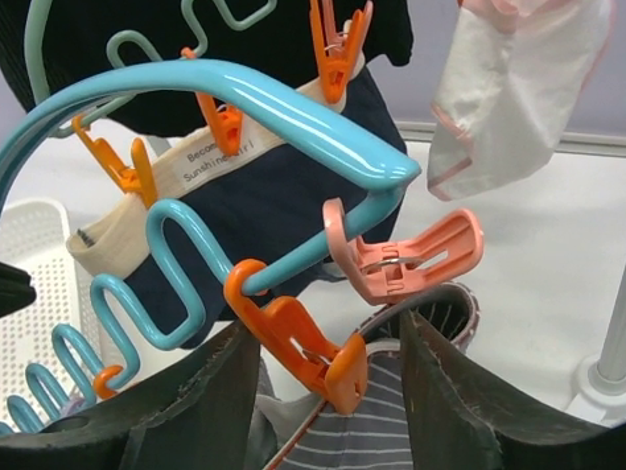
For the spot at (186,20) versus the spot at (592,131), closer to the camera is the spot at (186,20).
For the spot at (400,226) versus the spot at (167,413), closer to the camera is the spot at (167,413).
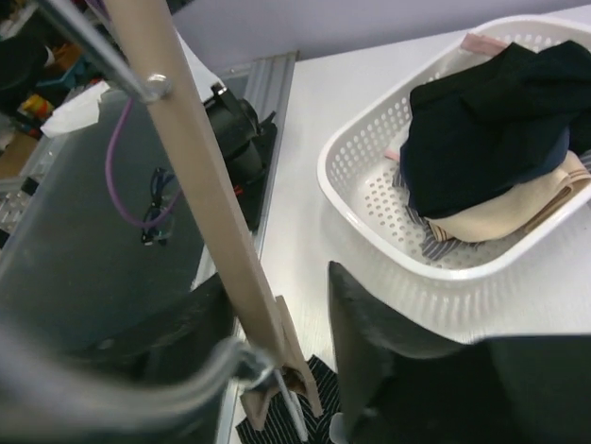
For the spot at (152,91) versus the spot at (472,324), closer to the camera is the spot at (152,91).
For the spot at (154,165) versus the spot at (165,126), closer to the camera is the spot at (165,126).
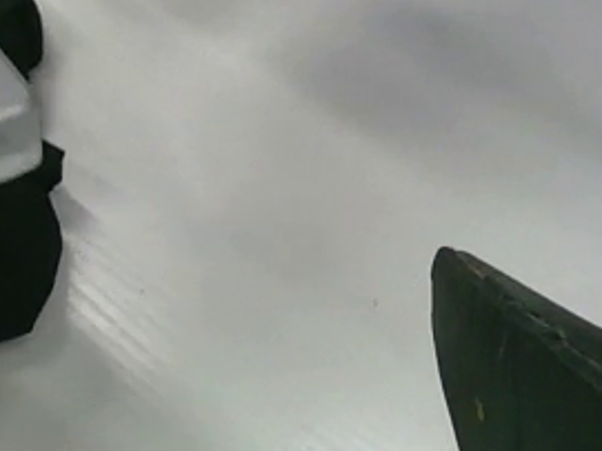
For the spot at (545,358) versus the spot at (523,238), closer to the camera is the spot at (545,358).
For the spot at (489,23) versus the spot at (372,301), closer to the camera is the spot at (372,301).
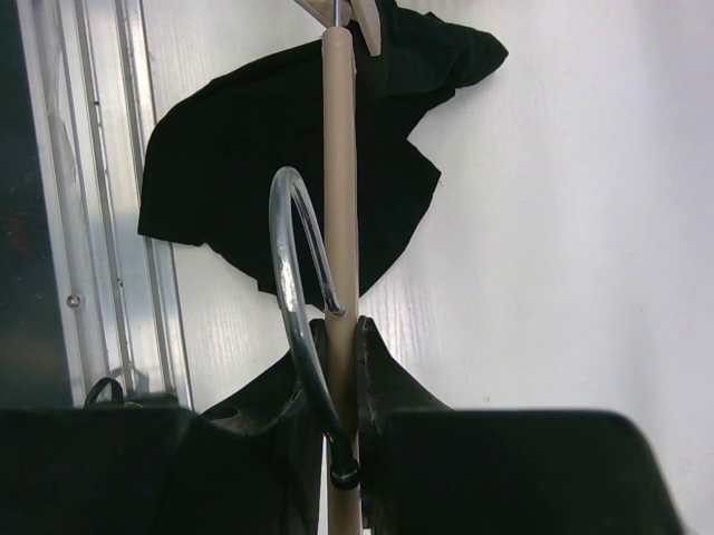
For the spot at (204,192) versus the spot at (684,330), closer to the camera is the spot at (204,192).
